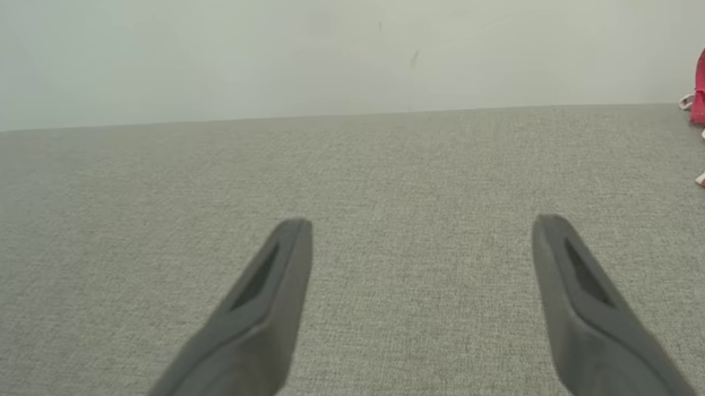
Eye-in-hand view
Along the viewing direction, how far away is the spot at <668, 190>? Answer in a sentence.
The spot at <668, 190> sits 276 millimetres from the camera.
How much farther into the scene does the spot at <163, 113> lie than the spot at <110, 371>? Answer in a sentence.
The extra depth of the spot at <163, 113> over the spot at <110, 371> is 466 millimetres.
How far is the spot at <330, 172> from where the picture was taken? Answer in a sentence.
Measured from the camera, the spot at <330, 172> is 361 millimetres away.
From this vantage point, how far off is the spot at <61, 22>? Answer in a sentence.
Along the camera's viewing axis, the spot at <61, 22> is 687 millimetres out.
